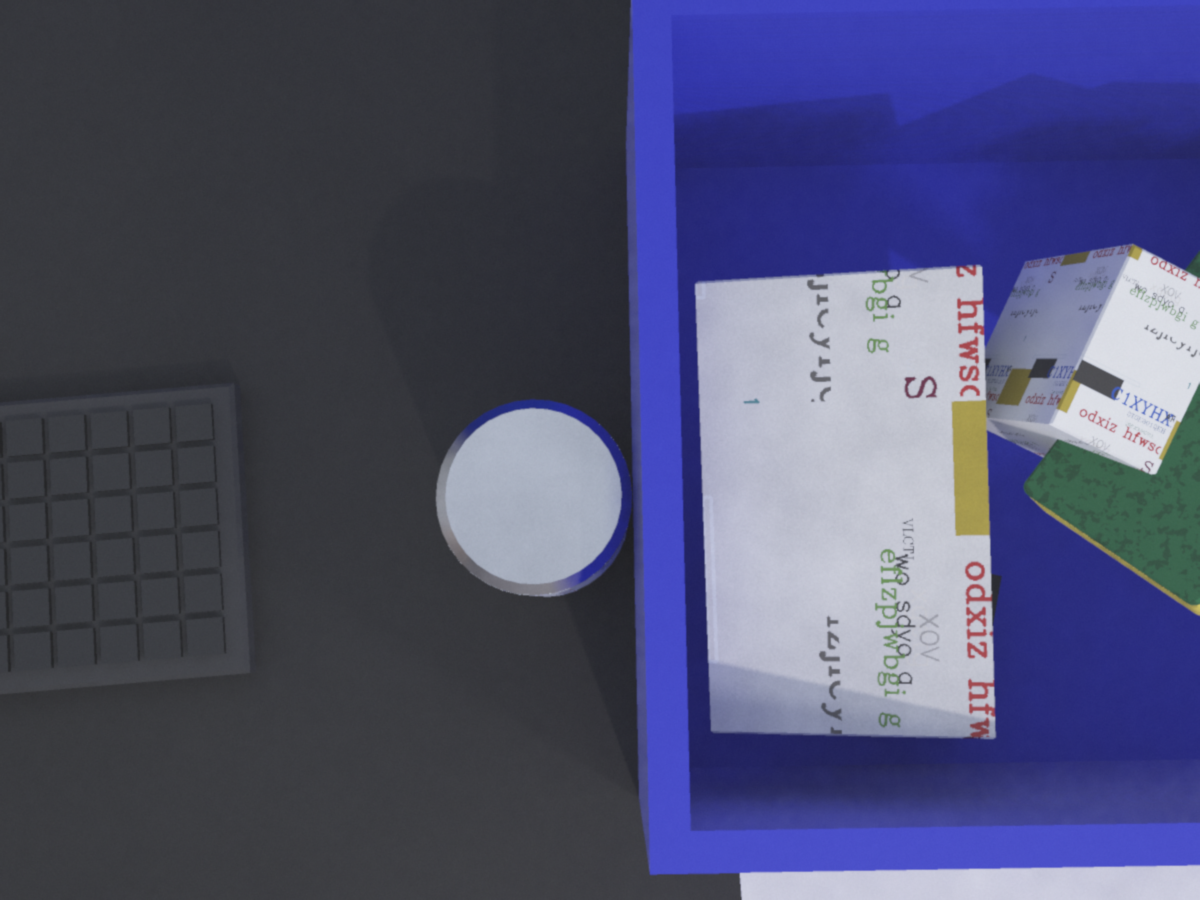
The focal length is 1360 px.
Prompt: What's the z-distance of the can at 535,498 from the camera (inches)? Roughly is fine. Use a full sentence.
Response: The estimated depth of the can at 535,498 from the camera is 20 inches.

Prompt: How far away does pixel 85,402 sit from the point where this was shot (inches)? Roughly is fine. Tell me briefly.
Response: Looking through the camera, pixel 85,402 is about 24 inches away.

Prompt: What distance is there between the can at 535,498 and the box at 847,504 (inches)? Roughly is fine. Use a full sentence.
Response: The actual distance between the can at 535,498 and the box at 847,504 is close to 5 inches.

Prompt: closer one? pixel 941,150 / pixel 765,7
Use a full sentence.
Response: Of pixel 765,7 and pixel 941,150, the one nearer the lens is pixel 765,7.

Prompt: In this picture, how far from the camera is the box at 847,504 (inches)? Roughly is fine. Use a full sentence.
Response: Measured from the camera, the box at 847,504 is 19 inches away.

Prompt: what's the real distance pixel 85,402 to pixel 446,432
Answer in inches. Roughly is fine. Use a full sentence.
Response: Taking depth into account, pixel 85,402 and pixel 446,432 are 6 inches apart.

